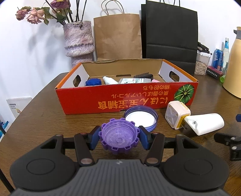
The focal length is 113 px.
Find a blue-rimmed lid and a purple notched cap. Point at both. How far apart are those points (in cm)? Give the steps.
Blue-rimmed lid: pixel (141, 119), depth ≈ 22.1 cm
Purple notched cap: pixel (119, 136), depth ≈ 13.6 cm
Difference in the image plane ≈ 4.4 cm
Depth difference = 22.1 - 13.6 = 8.5 cm
Total distance = √(difference in the image plane² + depth difference²) = √(4.4² + 8.5²) = 9.6 cm
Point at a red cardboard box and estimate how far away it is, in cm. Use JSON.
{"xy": [123, 96], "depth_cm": 22.4}
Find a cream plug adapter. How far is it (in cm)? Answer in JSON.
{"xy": [178, 115], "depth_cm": 17.7}
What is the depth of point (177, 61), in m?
0.423
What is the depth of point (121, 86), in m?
0.210
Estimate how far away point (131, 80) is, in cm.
28.3
